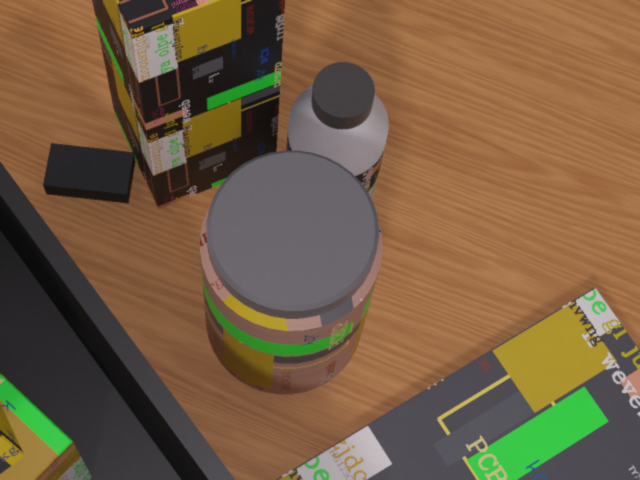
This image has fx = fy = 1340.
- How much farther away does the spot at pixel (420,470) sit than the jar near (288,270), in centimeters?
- The spot at pixel (420,470) is 9.5 cm farther back.
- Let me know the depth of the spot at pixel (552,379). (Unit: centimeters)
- The spot at pixel (552,379) sits about 70.4 cm away.
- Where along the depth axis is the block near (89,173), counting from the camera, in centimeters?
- Roughly 73.4 cm from the viewpoint.
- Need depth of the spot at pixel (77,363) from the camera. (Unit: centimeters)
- Estimated at 70.5 cm.
